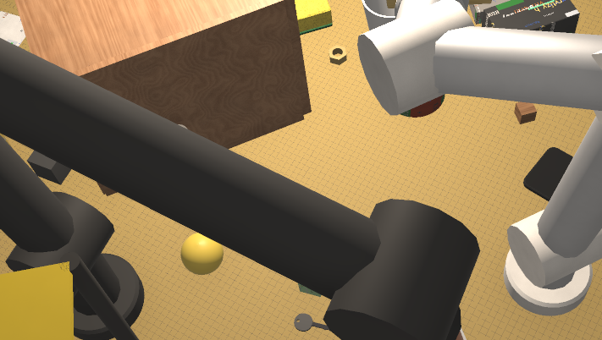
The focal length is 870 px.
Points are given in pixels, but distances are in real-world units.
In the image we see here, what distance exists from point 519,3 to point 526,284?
1.398 ft

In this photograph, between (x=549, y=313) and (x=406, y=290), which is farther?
(x=549, y=313)

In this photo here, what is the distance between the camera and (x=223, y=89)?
1.162 meters

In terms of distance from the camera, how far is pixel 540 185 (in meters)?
1.182

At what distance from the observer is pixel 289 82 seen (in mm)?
1205

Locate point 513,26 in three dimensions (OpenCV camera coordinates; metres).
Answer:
(0.302, -0.204, 1.242)

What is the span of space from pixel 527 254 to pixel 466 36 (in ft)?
1.185

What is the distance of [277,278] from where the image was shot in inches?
45.53

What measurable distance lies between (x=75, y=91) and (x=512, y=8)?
786mm

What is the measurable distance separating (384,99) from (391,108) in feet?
0.044

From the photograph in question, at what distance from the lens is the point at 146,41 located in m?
1.059

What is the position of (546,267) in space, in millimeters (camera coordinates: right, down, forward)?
(279, 111, 987)

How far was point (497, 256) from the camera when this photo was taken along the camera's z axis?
1.142 metres

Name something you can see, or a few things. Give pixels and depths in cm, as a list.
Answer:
- key (306, 323): 111.6 cm
- nut (337, 51): 134.2 cm
- cube (525, 112): 122.9 cm
- sponge (310, 3): 135.5 cm

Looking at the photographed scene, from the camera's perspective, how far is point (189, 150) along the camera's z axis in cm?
64.3

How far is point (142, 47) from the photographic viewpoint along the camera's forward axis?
1.053m
